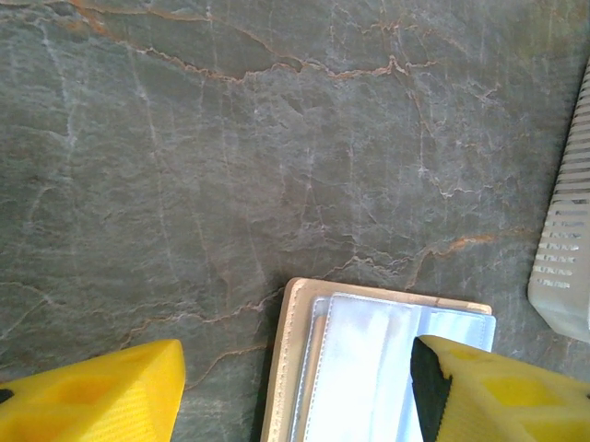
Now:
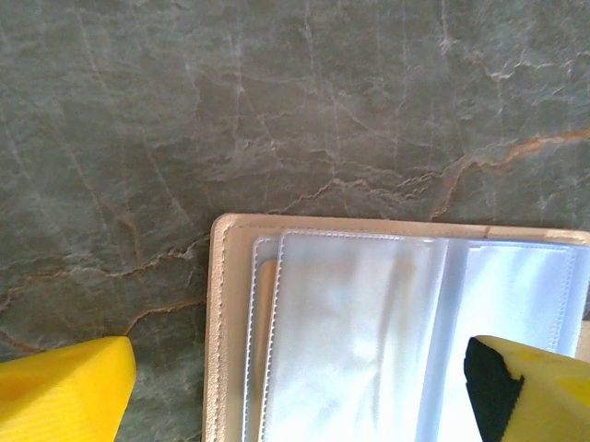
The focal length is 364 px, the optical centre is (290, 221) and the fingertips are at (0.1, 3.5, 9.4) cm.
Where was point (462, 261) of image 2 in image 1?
[427, 322]
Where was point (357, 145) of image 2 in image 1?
[369, 233]
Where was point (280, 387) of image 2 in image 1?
[317, 417]
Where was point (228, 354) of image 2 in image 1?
[285, 390]
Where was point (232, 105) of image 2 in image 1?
[303, 197]
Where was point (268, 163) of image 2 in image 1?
[318, 241]
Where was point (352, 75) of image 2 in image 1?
[372, 184]
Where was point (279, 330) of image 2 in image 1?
[322, 371]
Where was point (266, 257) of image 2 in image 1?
[320, 312]
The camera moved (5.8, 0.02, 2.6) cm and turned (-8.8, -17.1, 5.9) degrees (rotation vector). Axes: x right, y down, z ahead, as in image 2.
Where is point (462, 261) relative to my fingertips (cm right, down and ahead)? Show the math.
Same point in image 1: (427, 322)
Lens distortion: small
Corrected for the turn = (427, 322) rotated by (8.8, 17.1, -5.9) degrees = (573, 254)
Shift in x = 573 - 462 = 111 px
Pixels from centre = 573 - 290 = 283 px
Depth = (focal length * move right - pixels from centre * move ahead) / shift = (364 * 5.8 - 283 * 2.6) / 111 = (2111.2 - 735.8) / 111 = 1375.4 / 111 = 12.4 cm
Right of the camera = (x - centre x) * depth / focal length = (462 - 290) * 12.4 / 364 = 5.9 cm
Down from the camera = (y - centre y) * depth / focal length = (261 - 221) * 12.4 / 364 = 1.4 cm
Offset = (right, down, depth) - fingertips = (5.9, 1.4, 12.4) - (0.1, 3.5, 9.4) = (5.8, -2.1, 3.0) cm
Between the fingers? no
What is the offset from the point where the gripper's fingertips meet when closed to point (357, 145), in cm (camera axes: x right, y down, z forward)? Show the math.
Same point in image 1: (369, 233)
Lens distortion: small
Corrected for the turn = (369, 233) rotated by (8.8, 17.1, -5.9) degrees = (494, 159)
Shift in x = 494 - 357 = 137 px
Pixels from centre = 494 - 290 = 204 px
Depth = (focal length * move right - pixels from centre * move ahead) / shift = (364 * 5.8 - 204 * 2.6) / 137 = (2111.2 - 530.4) / 137 = 1580.8 / 137 = 11.5 cm
Right of the camera = (x - centre x) * depth / focal length = (357 - 290) * 11.5 / 364 = 2.1 cm
Down from the camera = (y - centre y) * depth / focal length = (145 - 221) * 11.5 / 364 = -2.4 cm
Offset = (right, down, depth) - fingertips = (2.1, -2.4, 11.5) - (0.1, 3.5, 9.4) = (2.0, -5.9, 2.1) cm
Between the fingers? no
